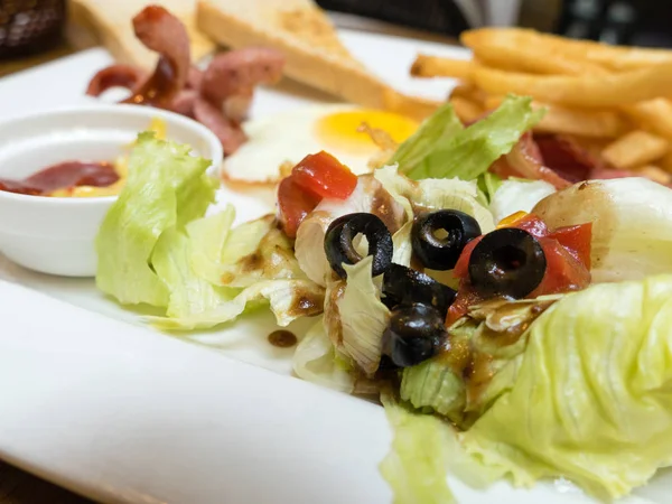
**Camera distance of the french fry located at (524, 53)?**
15.6 inches.

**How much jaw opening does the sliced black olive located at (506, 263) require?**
0.7 inches.

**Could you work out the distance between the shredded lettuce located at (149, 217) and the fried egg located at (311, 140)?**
5.2 inches.

